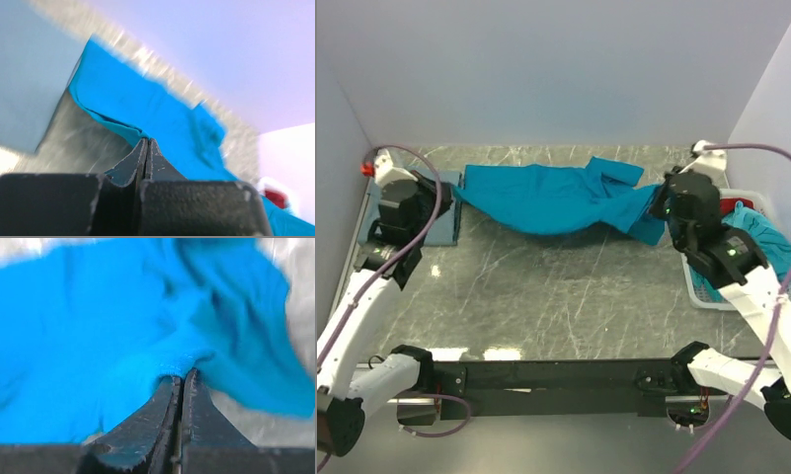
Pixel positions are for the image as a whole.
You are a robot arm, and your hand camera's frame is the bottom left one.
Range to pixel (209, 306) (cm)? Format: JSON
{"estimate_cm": 50.5}
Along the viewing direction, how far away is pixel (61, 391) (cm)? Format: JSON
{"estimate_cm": 55.5}
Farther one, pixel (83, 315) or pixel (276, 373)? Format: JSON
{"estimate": "pixel (83, 315)"}
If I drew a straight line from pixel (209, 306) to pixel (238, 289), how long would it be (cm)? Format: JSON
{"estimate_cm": 4.8}
